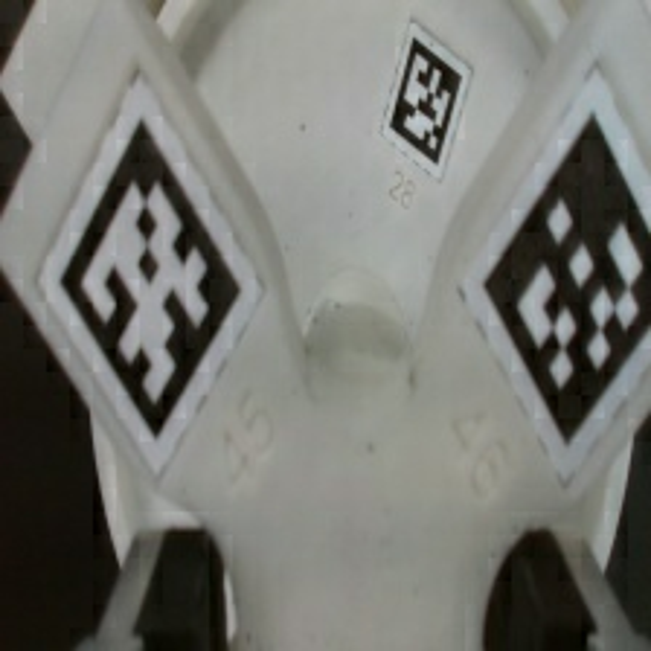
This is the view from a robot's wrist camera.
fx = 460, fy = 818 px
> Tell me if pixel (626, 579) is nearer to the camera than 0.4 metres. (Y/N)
Y
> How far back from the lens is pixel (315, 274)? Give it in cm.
14.5 centimetres
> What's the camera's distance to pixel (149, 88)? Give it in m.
0.053 metres
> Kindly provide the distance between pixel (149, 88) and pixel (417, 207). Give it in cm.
10.0 centimetres
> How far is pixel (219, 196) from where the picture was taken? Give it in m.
0.054 metres
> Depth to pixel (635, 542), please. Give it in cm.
18.2 centimetres
